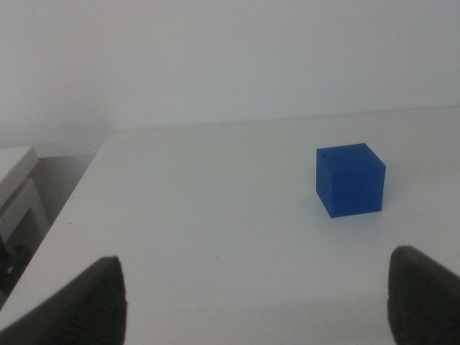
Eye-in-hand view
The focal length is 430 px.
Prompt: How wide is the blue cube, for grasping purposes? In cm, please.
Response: About 7 centimetres.

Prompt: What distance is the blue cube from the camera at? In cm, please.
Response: Estimated at 40 centimetres.

